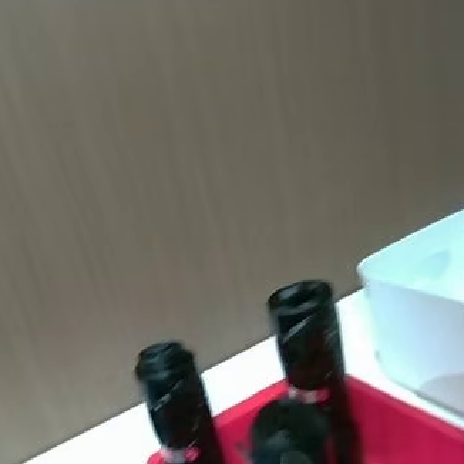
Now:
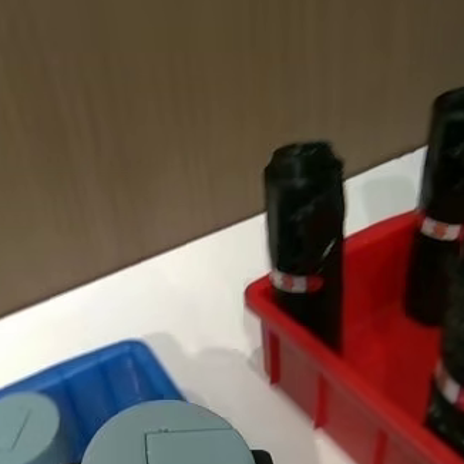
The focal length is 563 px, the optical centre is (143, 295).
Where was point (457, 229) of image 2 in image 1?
[314, 394]
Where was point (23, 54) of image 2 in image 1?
out of view
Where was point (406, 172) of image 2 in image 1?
hidden
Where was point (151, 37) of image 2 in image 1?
[72, 248]
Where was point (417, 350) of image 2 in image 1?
out of view
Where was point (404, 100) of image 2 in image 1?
[310, 264]
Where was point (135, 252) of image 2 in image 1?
[82, 422]
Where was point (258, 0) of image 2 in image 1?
[160, 208]
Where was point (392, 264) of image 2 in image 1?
hidden
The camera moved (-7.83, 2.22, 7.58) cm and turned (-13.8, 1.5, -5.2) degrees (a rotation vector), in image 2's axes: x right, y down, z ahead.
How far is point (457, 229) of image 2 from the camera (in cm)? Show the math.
Match in image 1: (314, 394)
Lens distortion: small
With the camera's turn undone = (314, 394) rotated by (13.8, -1.5, 5.2) degrees = (292, 271)
Parallax in x = 292 - 457 = -165 px
Pixels from centre = 292 - 143 = 149 px
Depth = (focal length × move right - pixels from centre × move ahead) / parallax = (563 × (-7.83) - 149 × 7.58) / (-165) = (-4408.29 - 1129.42) / (-165) = -5537.71 / (-165) = 33.6 cm
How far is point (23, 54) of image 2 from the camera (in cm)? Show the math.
Match in image 1: out of view, so can't triangulate
Estimated depth ≈ 40.6 cm
